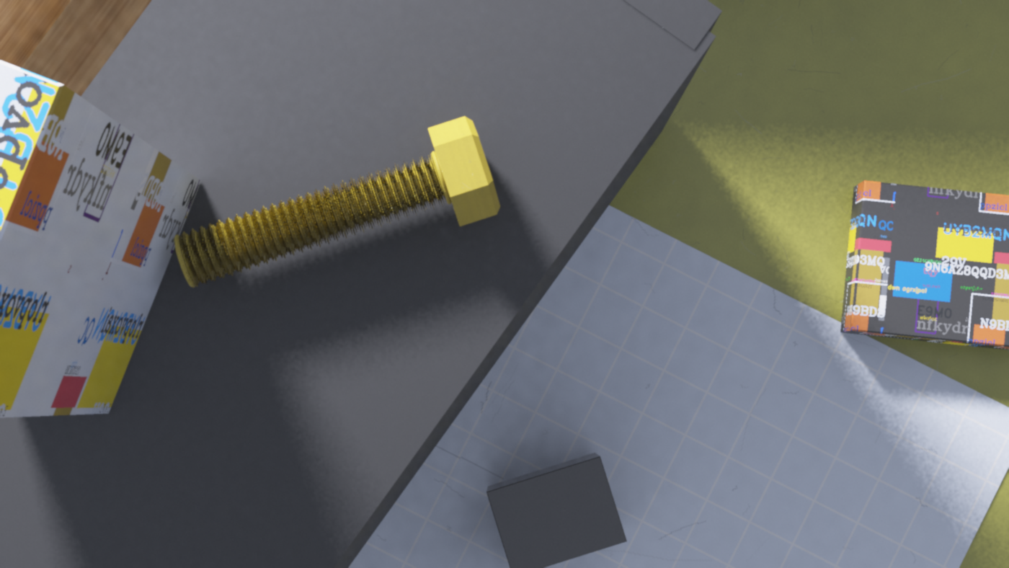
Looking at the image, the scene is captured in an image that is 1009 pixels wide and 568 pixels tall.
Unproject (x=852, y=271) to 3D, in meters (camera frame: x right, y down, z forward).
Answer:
(0.164, -0.006, 0.872)

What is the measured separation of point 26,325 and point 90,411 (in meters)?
0.123

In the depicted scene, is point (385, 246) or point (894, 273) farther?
point (894, 273)

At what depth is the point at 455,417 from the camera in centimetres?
87.8

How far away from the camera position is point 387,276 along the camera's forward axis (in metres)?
0.653

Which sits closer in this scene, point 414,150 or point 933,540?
point 414,150

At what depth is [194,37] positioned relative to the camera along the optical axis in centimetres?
65.8

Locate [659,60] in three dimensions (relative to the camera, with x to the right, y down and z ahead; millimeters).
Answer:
(55, -80, 657)

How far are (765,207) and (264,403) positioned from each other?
1.086ft

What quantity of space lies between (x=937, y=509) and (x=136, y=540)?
41.1cm

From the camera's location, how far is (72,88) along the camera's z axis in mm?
766

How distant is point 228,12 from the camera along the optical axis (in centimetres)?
65.9

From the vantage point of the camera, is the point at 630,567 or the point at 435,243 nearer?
the point at 435,243

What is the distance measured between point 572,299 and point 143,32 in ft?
0.979

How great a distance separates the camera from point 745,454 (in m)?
0.885

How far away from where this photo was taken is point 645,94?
25.85 inches

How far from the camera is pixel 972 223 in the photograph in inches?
33.96
